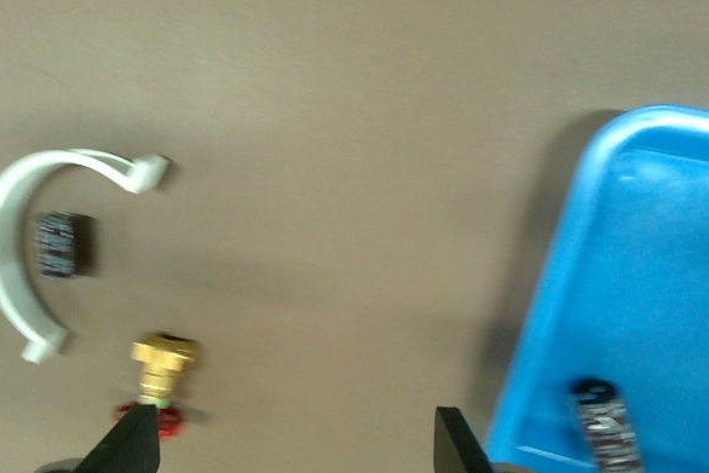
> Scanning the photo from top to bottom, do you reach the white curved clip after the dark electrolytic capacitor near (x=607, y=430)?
No.
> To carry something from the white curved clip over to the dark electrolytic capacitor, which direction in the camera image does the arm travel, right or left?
Right.
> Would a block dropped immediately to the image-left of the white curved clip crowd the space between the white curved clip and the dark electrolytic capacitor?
No.
